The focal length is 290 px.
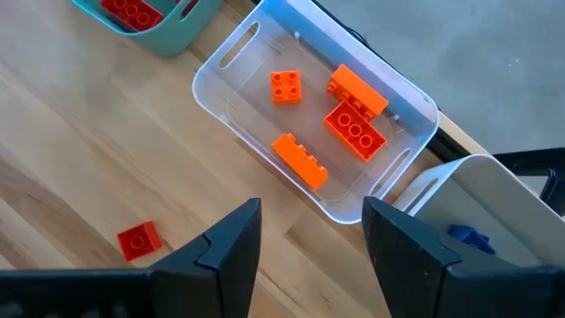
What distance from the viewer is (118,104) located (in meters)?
0.34

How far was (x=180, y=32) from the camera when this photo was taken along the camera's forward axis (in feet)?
0.99

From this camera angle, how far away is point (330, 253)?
32.4 cm

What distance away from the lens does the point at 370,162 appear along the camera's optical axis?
0.33 m

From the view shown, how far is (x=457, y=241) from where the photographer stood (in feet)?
0.23

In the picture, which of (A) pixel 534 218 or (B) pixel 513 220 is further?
(B) pixel 513 220

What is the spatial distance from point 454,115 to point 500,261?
1.36 m

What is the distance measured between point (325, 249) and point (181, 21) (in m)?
0.29

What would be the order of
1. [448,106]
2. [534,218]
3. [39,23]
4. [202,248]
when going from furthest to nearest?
[448,106] > [39,23] > [534,218] > [202,248]

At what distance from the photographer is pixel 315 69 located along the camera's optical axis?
33.9 centimetres

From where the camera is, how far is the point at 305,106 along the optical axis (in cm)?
33.5

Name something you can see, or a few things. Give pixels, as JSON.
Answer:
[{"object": "clear bin", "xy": [224, 53]}]

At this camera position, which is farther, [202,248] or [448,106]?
[448,106]

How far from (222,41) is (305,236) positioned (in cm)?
25.0

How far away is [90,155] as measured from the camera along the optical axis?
1.082 feet

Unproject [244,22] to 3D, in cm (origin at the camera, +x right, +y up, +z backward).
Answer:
(-4.0, 12.6, -26.1)

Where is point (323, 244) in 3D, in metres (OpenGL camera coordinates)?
(0.040, -0.095, -0.325)

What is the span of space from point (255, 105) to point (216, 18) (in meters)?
0.12
